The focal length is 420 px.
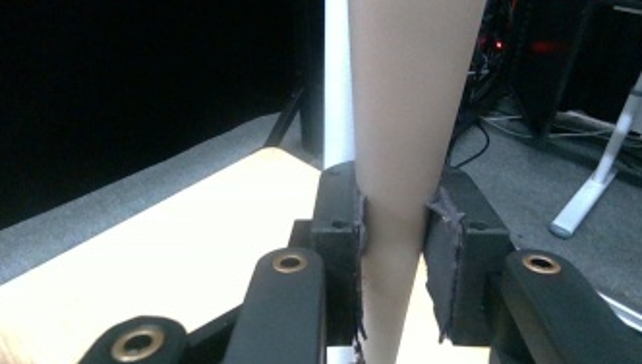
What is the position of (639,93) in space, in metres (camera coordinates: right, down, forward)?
(0.978, -0.271, 1.217)

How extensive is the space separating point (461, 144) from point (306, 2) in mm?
856

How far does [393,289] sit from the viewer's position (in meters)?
0.104

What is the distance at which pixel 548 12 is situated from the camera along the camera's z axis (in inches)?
59.25

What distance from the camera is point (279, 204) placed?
1.889 feet

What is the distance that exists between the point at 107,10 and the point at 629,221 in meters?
1.743

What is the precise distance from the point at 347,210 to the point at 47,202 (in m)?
1.524

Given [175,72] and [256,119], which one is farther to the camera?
[256,119]

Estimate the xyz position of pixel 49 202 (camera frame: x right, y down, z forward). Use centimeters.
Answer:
(-83.6, 6.3, 135.1)

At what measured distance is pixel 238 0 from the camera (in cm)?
149.9

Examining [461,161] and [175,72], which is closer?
[175,72]

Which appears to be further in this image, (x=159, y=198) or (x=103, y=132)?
(x=159, y=198)

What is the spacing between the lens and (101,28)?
1.245 meters

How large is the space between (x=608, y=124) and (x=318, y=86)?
1.277 m

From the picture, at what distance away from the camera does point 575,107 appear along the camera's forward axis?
1.810 metres

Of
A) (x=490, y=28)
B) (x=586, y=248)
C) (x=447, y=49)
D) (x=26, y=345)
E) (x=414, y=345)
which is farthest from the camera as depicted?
(x=490, y=28)

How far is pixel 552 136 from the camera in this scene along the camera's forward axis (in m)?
1.708

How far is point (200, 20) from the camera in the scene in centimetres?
143.7

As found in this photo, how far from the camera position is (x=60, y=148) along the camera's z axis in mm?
1321

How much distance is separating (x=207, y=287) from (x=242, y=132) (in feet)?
4.801

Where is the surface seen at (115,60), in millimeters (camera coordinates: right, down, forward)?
(-621, -367, 1310)

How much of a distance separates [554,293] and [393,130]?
0.122 ft

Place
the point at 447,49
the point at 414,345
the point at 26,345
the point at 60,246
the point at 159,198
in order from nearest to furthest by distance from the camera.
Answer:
the point at 447,49 < the point at 414,345 < the point at 26,345 < the point at 60,246 < the point at 159,198
